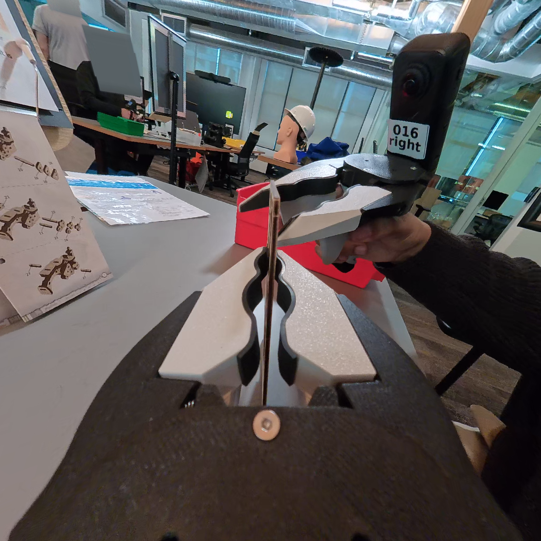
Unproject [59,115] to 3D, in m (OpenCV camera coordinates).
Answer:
(-0.236, -0.173, 0.254)

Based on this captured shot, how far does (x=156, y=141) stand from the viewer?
2056 mm

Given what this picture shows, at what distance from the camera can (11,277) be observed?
0.187 meters

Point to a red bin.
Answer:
(295, 254)

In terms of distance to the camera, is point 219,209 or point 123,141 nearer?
point 219,209

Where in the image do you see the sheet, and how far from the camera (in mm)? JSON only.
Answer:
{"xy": [271, 234], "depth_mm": 113}

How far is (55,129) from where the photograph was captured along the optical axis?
255mm

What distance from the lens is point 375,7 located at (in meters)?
3.172

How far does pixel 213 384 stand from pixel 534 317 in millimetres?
328

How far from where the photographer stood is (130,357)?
0.225 ft

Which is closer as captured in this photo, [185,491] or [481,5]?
[185,491]

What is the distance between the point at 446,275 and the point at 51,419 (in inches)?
14.46

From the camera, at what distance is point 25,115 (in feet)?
0.654

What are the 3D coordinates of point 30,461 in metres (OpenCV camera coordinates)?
(-0.135, 0.107, 0.128)

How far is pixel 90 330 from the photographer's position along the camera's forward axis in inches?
8.15

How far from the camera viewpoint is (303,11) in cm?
362.2

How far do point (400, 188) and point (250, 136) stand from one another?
12.386ft

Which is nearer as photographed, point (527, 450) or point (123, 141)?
point (527, 450)

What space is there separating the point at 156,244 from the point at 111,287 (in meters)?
0.126
